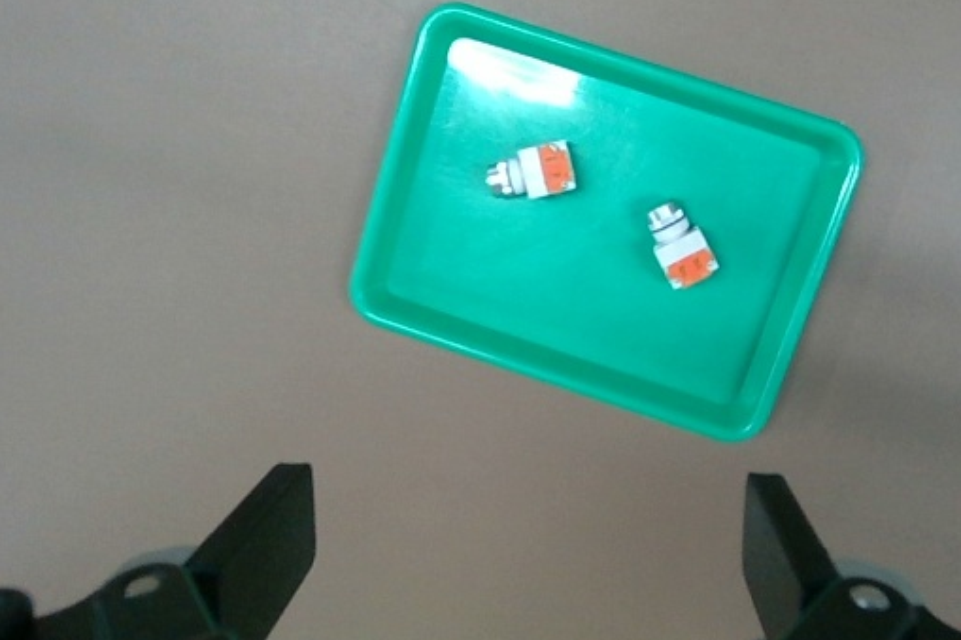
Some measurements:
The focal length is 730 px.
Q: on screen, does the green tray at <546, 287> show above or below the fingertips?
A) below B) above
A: B
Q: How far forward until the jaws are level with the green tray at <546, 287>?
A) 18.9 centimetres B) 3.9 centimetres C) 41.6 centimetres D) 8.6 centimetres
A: C
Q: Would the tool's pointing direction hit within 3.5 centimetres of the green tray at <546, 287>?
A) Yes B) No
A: A
